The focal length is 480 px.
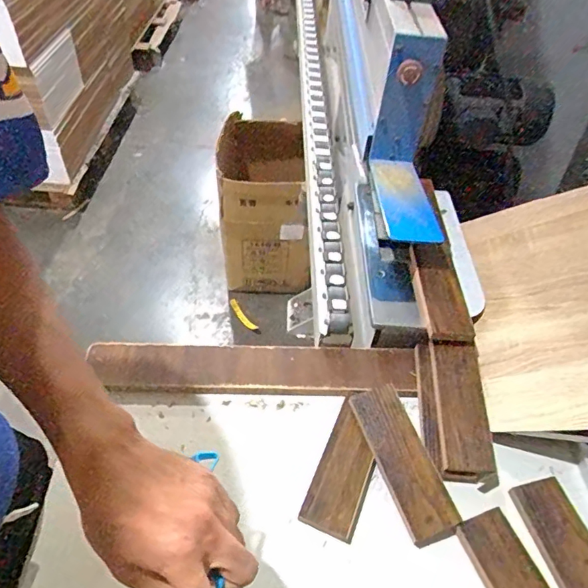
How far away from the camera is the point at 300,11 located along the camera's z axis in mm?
1473

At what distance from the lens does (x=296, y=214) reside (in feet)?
5.180

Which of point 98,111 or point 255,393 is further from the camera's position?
point 98,111

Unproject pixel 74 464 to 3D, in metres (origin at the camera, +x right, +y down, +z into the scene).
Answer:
(-0.161, 0.125, 0.352)

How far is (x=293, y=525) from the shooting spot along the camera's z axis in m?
0.549

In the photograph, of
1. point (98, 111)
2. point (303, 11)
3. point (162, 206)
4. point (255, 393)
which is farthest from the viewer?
point (98, 111)

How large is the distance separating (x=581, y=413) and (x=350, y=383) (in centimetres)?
28.2

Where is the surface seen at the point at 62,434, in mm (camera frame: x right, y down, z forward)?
(-172, 104, 357)

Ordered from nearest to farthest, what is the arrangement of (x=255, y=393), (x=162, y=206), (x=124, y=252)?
(x=255, y=393)
(x=124, y=252)
(x=162, y=206)

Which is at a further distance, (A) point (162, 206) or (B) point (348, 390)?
(A) point (162, 206)

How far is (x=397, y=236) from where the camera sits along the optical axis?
74.1 cm

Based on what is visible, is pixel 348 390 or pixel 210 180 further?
pixel 210 180

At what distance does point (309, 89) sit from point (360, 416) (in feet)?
2.780

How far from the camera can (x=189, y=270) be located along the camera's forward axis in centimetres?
198.5

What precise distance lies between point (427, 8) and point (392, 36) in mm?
117

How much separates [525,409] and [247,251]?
4.158 feet

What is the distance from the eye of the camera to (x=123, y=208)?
2.189 metres

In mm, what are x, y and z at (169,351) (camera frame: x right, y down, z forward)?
(-175, 81, 677)

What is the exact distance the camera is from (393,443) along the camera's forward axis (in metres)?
0.590

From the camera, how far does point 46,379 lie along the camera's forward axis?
361 mm

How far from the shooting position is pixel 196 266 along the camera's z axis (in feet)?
6.641

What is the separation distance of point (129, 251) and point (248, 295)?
1.850ft

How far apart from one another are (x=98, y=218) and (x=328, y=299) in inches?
67.05
